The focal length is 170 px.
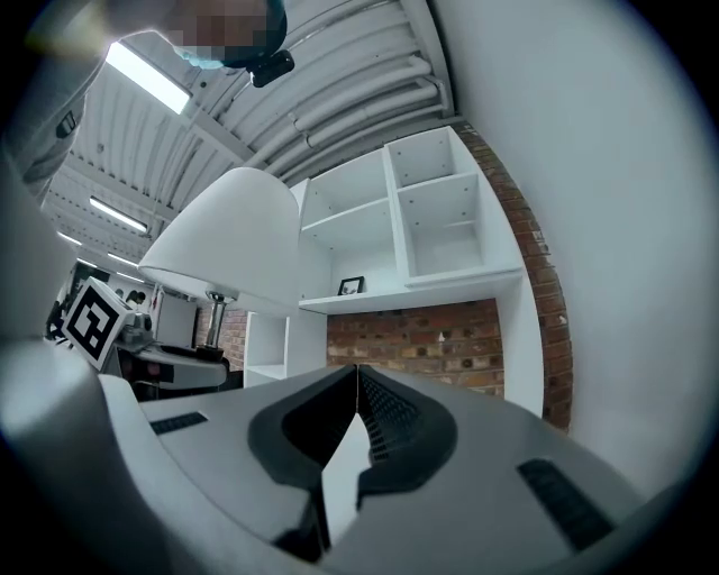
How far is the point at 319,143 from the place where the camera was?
1.07 meters

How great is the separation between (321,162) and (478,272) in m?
1.55

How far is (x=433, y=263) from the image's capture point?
2.108 ft

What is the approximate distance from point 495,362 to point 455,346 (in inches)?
6.52

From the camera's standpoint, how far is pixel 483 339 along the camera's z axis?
0.54 metres

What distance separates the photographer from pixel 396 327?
70.1cm

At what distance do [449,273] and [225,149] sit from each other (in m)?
2.11

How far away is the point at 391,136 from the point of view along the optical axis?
107.0 centimetres

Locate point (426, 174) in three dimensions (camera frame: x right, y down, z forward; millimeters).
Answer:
(322, -537, 714)

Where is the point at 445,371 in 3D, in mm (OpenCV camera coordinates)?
(324, 329, 566)

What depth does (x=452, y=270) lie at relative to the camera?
0.60 meters

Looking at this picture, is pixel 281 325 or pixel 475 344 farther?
pixel 281 325

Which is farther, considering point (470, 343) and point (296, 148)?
point (296, 148)

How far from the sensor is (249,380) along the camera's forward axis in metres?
0.60

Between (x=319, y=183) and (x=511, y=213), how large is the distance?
93.9 cm

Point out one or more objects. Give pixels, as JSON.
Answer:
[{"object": "shade", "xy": [225, 242]}]

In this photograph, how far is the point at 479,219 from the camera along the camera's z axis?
1.627 feet

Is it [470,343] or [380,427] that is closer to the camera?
[380,427]
